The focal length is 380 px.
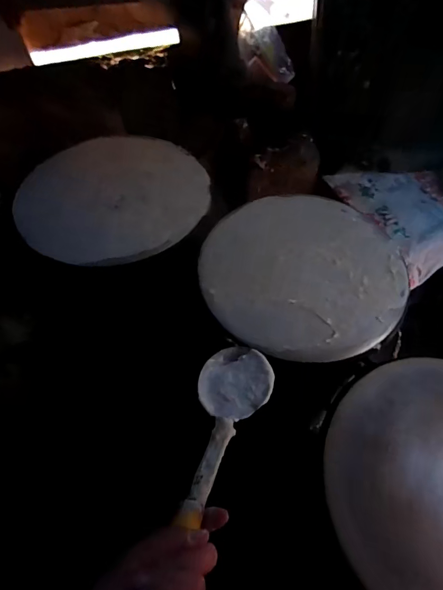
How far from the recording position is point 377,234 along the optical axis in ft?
2.394

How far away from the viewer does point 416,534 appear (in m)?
0.478

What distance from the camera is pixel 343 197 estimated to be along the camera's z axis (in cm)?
98.7

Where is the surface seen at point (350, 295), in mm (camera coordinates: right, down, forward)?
(230, 0, 646)

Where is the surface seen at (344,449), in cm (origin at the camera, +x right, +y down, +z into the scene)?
(18.0, 22.0, 53.2)

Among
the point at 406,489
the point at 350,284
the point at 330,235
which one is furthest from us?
the point at 330,235

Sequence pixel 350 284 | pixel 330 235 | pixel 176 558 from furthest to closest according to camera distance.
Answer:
1. pixel 330 235
2. pixel 350 284
3. pixel 176 558

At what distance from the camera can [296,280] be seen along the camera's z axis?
659 millimetres

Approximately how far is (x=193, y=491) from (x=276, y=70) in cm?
105.6

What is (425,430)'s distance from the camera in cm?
55.4

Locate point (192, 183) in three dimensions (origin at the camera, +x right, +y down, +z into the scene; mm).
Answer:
(-56, -240, 828)

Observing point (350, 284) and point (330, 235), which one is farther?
point (330, 235)

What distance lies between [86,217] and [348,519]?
671mm

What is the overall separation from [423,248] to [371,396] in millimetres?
506

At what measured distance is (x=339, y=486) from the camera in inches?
20.32

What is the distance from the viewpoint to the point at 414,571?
456mm

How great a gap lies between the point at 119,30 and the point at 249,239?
65.7 cm

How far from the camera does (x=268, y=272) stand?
67.4 centimetres

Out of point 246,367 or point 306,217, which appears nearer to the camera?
point 246,367

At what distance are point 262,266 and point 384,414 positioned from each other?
0.317 meters

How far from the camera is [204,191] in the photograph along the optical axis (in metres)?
0.815

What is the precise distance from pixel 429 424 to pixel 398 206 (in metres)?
0.616

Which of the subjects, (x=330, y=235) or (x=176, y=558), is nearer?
(x=176, y=558)
